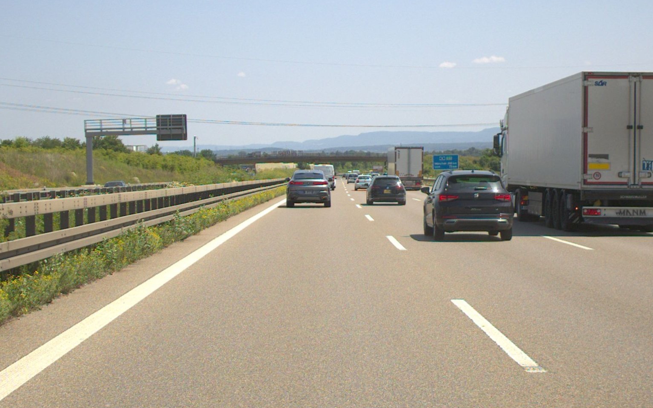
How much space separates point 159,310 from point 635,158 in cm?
2035

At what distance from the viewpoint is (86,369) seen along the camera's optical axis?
451 inches

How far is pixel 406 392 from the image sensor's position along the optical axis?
1023 centimetres

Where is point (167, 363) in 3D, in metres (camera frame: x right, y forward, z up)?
(-1.29, 11.85, -1.28)

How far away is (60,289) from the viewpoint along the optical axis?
16.7m

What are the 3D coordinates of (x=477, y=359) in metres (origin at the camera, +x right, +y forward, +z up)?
(1.25, 12.08, -1.28)

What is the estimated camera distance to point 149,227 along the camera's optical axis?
26.4 m

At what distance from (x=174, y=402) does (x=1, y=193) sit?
719 cm

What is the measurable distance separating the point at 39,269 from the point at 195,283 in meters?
3.15

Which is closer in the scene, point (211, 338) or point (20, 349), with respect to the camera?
point (20, 349)

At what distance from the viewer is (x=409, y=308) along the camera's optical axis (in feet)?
54.1

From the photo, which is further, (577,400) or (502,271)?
(502,271)

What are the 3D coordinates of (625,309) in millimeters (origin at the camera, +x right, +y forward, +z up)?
(3382, 16501, -1191)

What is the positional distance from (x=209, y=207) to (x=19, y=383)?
1172 inches

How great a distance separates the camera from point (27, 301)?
50.5ft

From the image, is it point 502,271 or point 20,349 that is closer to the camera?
point 20,349

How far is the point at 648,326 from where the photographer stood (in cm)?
1462

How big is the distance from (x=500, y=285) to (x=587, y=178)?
55.7ft

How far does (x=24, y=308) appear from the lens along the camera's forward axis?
580 inches

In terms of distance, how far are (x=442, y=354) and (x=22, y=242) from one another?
607 centimetres

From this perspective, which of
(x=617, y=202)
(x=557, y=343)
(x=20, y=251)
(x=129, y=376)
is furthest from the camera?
(x=617, y=202)

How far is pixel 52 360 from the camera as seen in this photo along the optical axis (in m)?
11.9

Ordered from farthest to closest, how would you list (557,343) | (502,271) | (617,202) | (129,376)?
(617,202) → (502,271) → (557,343) → (129,376)
